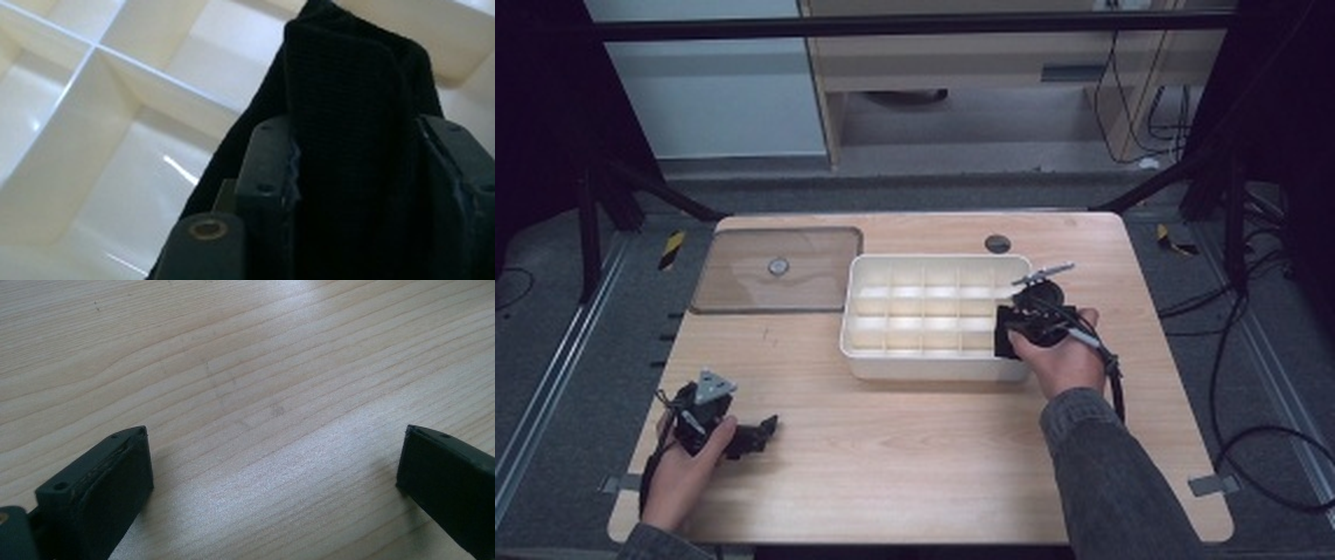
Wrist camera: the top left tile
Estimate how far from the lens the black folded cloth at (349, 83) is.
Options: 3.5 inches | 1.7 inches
3.5 inches
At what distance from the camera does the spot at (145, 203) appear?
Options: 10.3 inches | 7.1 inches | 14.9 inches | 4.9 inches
7.1 inches
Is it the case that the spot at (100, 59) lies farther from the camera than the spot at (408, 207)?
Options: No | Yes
Yes
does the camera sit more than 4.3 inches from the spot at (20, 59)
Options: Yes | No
Yes
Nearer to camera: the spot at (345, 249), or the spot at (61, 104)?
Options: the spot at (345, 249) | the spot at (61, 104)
the spot at (345, 249)
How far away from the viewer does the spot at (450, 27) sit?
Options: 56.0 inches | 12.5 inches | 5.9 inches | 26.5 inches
5.9 inches
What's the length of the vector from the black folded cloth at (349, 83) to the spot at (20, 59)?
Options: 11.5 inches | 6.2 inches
6.2 inches
